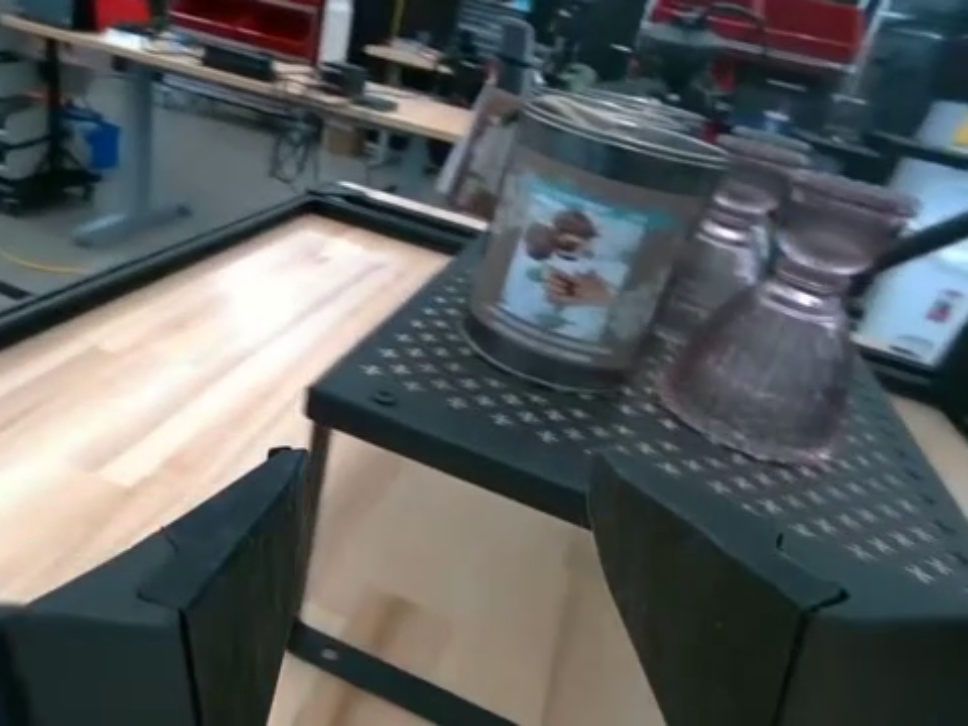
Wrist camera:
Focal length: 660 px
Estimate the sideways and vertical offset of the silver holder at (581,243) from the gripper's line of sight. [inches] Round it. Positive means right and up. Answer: [+2, +1]
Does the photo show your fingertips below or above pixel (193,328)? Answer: Below
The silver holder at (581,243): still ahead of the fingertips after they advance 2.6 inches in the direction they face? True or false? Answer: True
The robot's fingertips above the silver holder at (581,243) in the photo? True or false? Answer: False
